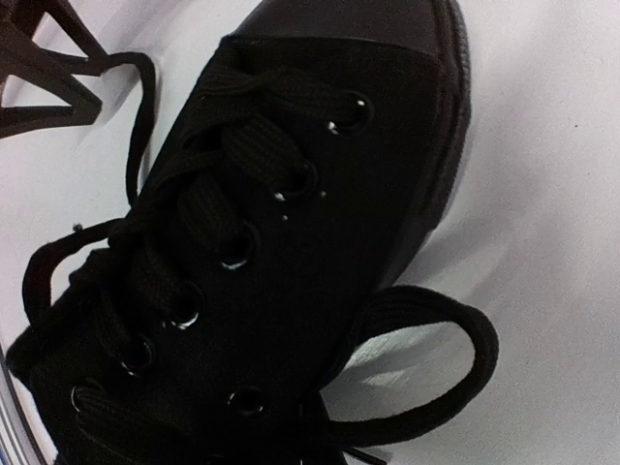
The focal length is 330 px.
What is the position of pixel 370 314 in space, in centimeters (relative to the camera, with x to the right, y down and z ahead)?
(1.5, 1.8, 7.1)

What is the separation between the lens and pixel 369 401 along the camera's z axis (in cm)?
9.0

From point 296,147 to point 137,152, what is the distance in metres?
0.114

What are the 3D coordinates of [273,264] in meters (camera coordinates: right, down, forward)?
(-0.006, 0.006, 0.067)

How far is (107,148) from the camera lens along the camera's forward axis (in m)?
0.160

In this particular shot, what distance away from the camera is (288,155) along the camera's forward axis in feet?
0.219

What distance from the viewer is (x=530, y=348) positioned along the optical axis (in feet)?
0.248

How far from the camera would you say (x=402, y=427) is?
62mm

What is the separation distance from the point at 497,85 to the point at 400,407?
10.7 centimetres

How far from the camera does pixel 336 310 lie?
0.067 m

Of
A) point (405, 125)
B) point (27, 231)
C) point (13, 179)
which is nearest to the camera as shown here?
point (405, 125)

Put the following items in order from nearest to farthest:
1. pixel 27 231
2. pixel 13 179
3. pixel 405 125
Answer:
pixel 405 125, pixel 27 231, pixel 13 179

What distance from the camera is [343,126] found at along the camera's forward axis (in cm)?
6.7

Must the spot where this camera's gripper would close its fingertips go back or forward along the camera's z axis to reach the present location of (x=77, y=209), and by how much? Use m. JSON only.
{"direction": "forward", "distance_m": 0.068}

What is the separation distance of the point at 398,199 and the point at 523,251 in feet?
0.157

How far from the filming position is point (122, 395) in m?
0.061

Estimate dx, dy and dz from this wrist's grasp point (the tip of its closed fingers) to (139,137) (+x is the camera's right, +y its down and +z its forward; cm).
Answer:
(-8.3, -9.9, 5.4)

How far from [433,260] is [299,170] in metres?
0.050

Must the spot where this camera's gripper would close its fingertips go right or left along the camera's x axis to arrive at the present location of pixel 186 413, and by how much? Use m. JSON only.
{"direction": "left", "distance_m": 0.028}

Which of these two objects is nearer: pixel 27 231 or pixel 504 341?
pixel 504 341

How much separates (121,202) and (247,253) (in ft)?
0.364

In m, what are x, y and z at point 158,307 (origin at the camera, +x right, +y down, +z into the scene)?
(-0.030, 0.016, 0.065)

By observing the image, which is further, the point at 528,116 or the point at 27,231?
the point at 27,231

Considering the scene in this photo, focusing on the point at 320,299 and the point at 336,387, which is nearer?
the point at 320,299

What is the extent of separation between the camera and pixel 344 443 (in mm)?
65

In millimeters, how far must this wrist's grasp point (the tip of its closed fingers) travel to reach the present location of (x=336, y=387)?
9

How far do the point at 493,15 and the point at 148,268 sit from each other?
144 millimetres
